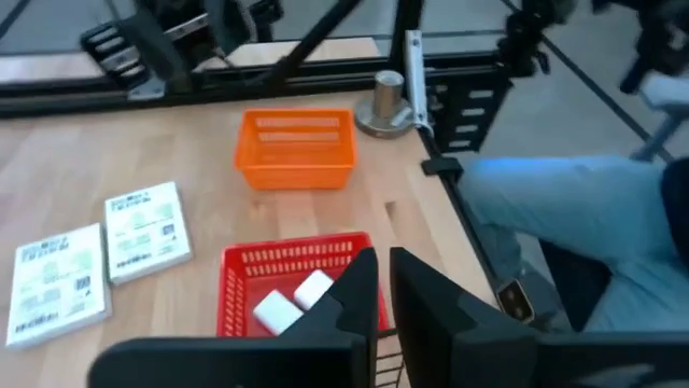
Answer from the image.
1. The point at (50,209) further away than the point at (227,259)? Return a boolean.
true
2. 70 centimetres — is the point at (45,147) closer than that to the camera? Return a boolean.
true
3. how far is the point at (127,120) from the point at (227,259) in real life
Don't use digits.
thirty-four centimetres
4. Compute the depth of the point at (281,85) in camera coordinates. Don't use digits.
fifty-seven centimetres
5. Answer this for the image: the point at (61,355) closer to the camera than the point at (278,74)? Return a boolean.
true
6. Please estimate how far the point at (50,209) lies from the point at (45,147). Don't use digits.
twelve centimetres
7. Estimate depth: the point at (127,120). Don't use digits.
fifty-three centimetres
8. Now find how far the point at (61,355) is from the point at (281,85). Don't use digits.
forty-four centimetres
